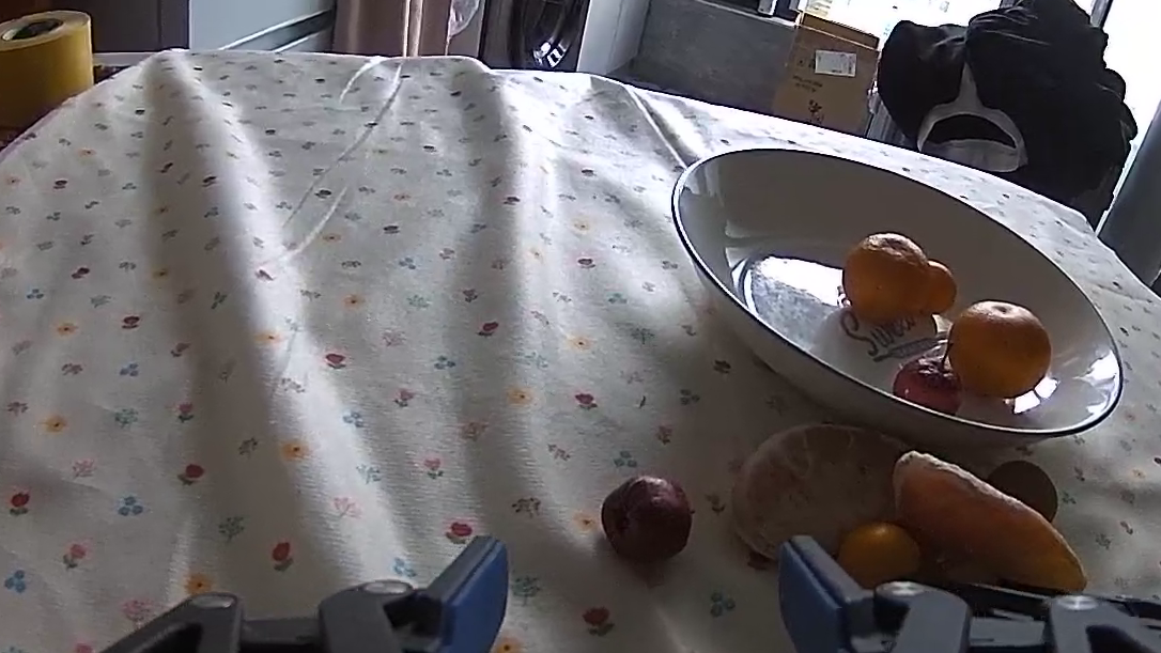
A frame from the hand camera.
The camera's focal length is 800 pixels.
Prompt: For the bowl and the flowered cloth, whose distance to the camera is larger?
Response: The bowl.

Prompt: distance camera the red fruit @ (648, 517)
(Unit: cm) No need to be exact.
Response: Around 21 cm.

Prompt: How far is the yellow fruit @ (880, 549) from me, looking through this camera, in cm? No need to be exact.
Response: Around 21 cm.

